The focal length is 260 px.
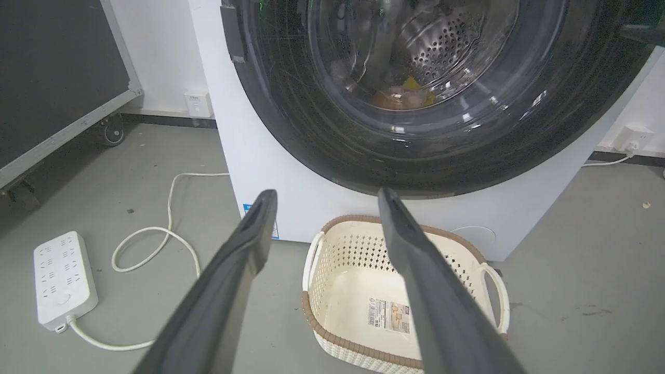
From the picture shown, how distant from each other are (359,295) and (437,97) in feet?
1.37

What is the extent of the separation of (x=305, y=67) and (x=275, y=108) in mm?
71

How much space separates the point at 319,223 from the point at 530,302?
50.3 centimetres

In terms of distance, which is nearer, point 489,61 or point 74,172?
point 489,61

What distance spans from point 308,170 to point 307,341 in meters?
0.32

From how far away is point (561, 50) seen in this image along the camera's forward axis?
290mm

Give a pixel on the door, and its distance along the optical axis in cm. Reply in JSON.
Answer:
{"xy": [322, 134], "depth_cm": 39.0}

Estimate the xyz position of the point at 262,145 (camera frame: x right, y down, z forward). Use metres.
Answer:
(-0.120, -0.063, 0.443)

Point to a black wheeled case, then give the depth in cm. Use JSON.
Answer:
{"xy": [51, 78], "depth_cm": 67.5}

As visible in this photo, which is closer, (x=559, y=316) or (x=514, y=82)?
(x=514, y=82)

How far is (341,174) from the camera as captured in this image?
1.372ft

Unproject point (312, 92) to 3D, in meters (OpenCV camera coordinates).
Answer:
(-0.026, -0.130, 0.368)

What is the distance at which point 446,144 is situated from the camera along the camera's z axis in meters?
0.38

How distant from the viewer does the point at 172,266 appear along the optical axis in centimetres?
58.9

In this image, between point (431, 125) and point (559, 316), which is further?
point (559, 316)

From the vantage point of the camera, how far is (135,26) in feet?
2.83

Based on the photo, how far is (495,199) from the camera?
1.523 feet

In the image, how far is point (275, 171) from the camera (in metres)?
0.48

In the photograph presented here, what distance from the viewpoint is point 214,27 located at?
1.070 feet
